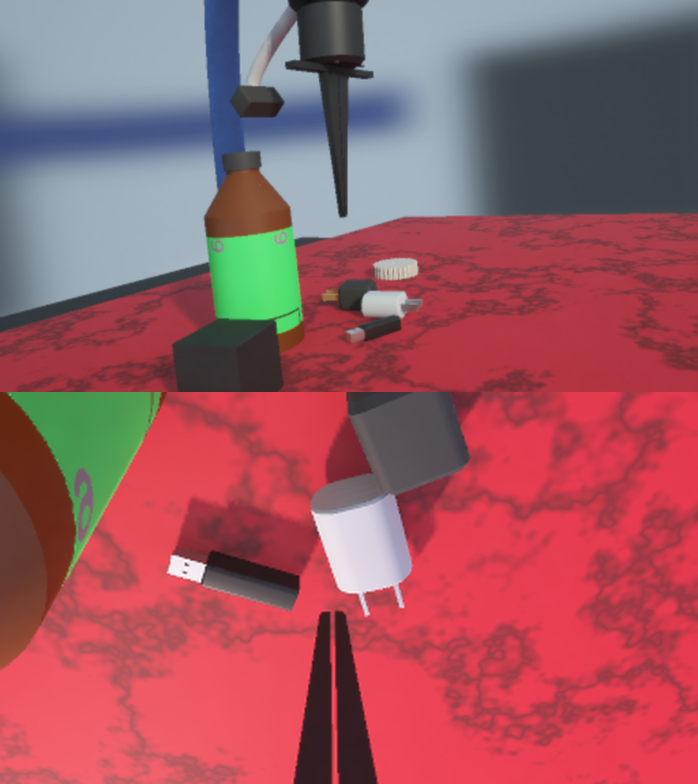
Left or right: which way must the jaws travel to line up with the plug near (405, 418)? Right.
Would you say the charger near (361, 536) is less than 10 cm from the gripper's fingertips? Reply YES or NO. YES.
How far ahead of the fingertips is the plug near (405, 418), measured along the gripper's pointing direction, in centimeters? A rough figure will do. 7 cm.
